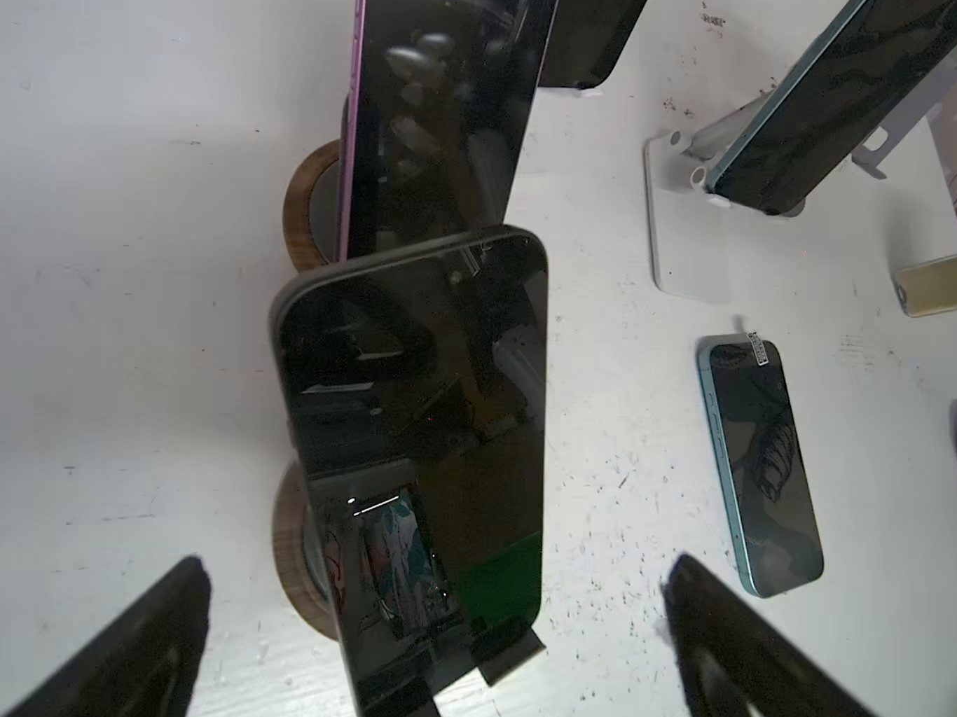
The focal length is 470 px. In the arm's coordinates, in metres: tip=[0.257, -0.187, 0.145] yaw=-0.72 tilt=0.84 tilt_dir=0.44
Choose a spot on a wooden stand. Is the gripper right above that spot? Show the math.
Wooden stand: pixel (291, 552)
Spot straight below the gripper: (381, 545)
Gap right in the picture: about -0.011 m
Gap up in the picture: about -0.015 m
Picture right, in the arm's axes = (cos(yaw), sin(yaw)) = (cos(-0.72), sin(-0.72)) = (0.752, -0.659)
Picture up, in the arm's axes = (-sin(yaw), cos(yaw)) = (0.659, 0.752)
Move = gap right * picture right + gap up * picture up = -0.011 * (0.752, -0.659) + (-0.015) * (0.659, 0.752) = (-0.018, -0.004) m
Goal = tip + move = (0.257, -0.187) + (-0.018, -0.004) = (0.239, -0.191) m
Distance to move = sqrt((-0.018)^2 + (-0.004)^2) = 0.018 m
Lined up (within 0.02 m)? 0.018 < 0.02, so yes
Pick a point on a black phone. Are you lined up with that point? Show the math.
Black phone: pixel (412, 423)
Spot straight below the gripper: (381, 545)
Gap right in the picture: about 0.002 m
Gap up in the picture: about 0.030 m
Picture right, in the arm's axes = (cos(yaw), sin(yaw)) = (cos(-0.72), sin(-0.72)) = (0.752, -0.659)
Picture up, in the arm's axes = (-sin(yaw), cos(yaw)) = (0.659, 0.752)
Move = gap right * picture right + gap up * picture up = 0.002 * (0.752, -0.659) + 0.030 * (0.659, 0.752) = (0.021, 0.021) m
Goal = tip + move = (0.257, -0.187) + (0.021, 0.021) = (0.278, -0.166) m
Distance to move = sqrt(0.021^2 + 0.021^2) = 0.030 m
Lined up (within 0.02 m)? 0.030 >= 0.02, so no
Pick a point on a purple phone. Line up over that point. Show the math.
Purple phone: pixel (441, 80)
Spot straight below the gripper: (381, 545)
Gap right in the picture: about 0.015 m
Gap up in the picture: about 0.139 m
Picture right, in the arm's axes = (cos(yaw), sin(yaw)) = (cos(-0.72), sin(-0.72)) = (0.752, -0.659)
Picture up, in the arm's axes = (-sin(yaw), cos(yaw)) = (0.659, 0.752)
Move = gap right * picture right + gap up * picture up = 0.015 * (0.752, -0.659) + 0.139 * (0.659, 0.752) = (0.103, 0.095) m
Goal = tip + move = (0.257, -0.187) + (0.103, 0.095) = (0.360, -0.092) m
Distance to move = sqrt(0.103^2 + 0.095^2) = 0.140 m
Lined up before moving (within 0.02 m)? 0.140 >= 0.02, so no
